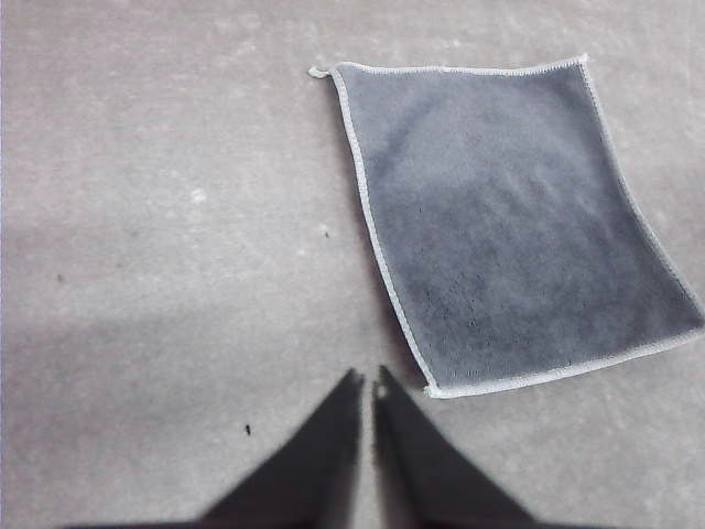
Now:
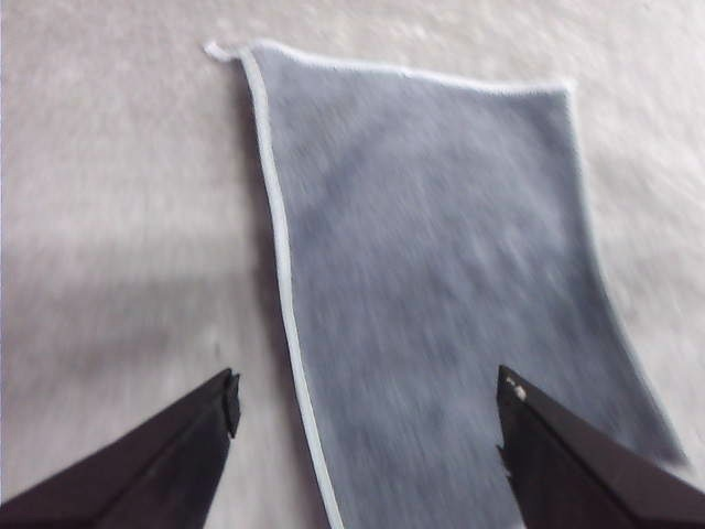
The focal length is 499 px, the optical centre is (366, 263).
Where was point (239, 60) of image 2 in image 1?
[330, 75]
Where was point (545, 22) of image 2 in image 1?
[566, 20]
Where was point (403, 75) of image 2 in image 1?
[443, 71]
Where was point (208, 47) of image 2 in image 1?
[311, 71]
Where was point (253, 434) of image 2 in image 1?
[351, 281]
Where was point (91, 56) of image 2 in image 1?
[248, 83]
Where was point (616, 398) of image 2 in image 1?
[650, 289]
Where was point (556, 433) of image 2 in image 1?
on the gripper
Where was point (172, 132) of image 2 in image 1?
[293, 119]
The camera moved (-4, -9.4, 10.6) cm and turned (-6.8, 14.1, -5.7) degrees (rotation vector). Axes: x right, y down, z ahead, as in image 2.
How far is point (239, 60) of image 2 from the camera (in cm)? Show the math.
In image 1: (330, 75)
Lens distortion: small
Corrected for the turn = (330, 75) rotated by (6.8, -14.1, 5.7) degrees = (221, -17)
Parallax in y = -17 - 60 = -77 px
Pixels from centre = -17 - 263 = -280 px
Depth = (focal length · move down - pixels from centre · move ahead) / parallax = (499 · (-9.4) - (-280) · 10.6) / (-77) = (-4690.6 - (-2968)) / (-77) = -1722.6 / (-77) = 22.4 cm
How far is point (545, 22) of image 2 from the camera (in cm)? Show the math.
In image 1: (566, 20)
Lens distortion: small
Corrected for the turn = (566, 20) rotated by (6.8, -14.1, 5.7) degrees = (467, -22)
Parallax in x = 467 - 545 = -78 px
Pixels from centre = 467 - 366 = 101 px
Depth = (focal length · move right - pixels from centre · move ahead) / parallax = (499 · (-4) - 101 · 10.6) / (-78) = (-1996 - 1070.6) / (-78) = -3066.6 / (-78) = 39.3 cm
